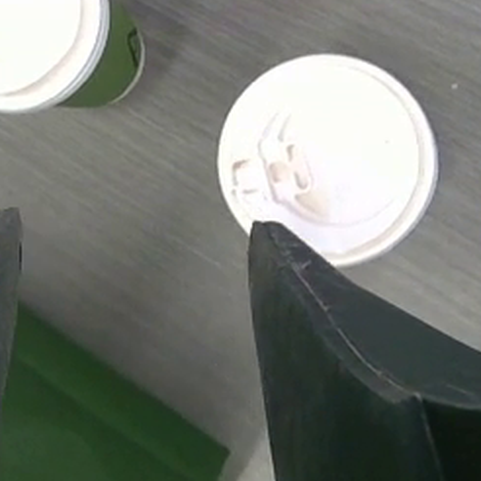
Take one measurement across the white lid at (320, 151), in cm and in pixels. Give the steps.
True size ≈ 8.8 cm
Edge pixels: (230, 116), (430, 194)
Apparent size = √((430 - 230)² + (194 - 116)²) = 215 px
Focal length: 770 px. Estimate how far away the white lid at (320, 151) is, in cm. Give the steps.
Distance = focal length · true size / apparent size = 770 · 8.8 / 215 = 31.5 cm
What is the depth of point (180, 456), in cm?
43.3
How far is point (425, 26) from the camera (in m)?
0.416
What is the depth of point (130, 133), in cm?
46.6
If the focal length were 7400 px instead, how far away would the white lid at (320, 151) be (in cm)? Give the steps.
Distance = focal length · true size / apparent size = 7400 · 8.8 / 215 = 302.9 cm
